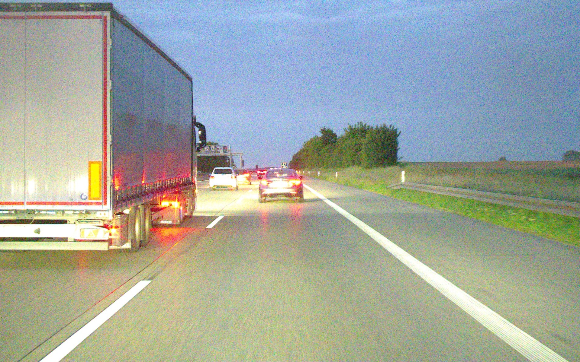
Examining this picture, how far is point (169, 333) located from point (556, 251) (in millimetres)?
10955

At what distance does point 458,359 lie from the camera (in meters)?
8.42

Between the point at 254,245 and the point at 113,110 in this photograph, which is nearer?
the point at 113,110

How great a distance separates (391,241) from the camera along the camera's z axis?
21.1 metres

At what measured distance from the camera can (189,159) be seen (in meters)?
25.5

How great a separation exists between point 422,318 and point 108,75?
19.4ft

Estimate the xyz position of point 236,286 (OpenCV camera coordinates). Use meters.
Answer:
(-0.68, 1.41, 13.52)

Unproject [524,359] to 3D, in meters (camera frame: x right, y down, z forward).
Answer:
(1.88, 1.44, 8.23)

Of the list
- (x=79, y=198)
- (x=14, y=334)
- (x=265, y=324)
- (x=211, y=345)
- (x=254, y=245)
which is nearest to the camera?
(x=211, y=345)

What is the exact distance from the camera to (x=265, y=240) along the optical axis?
2179 centimetres

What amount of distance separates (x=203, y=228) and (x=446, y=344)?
16773 mm

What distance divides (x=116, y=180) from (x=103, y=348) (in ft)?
21.4

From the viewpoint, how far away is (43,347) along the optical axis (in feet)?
29.3

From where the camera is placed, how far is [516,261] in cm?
1686

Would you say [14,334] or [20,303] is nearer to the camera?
[14,334]

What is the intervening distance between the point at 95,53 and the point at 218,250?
6.30 metres

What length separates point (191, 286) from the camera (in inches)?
529

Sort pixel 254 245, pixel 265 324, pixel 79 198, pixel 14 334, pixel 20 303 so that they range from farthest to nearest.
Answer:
pixel 254 245 > pixel 79 198 > pixel 20 303 > pixel 265 324 > pixel 14 334

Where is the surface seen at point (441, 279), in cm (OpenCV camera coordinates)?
(211, 139, 1422)

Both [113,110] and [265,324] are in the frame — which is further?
[113,110]

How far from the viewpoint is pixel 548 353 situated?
8561 mm

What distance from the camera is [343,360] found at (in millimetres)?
8433

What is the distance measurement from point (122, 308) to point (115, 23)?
4.65 meters
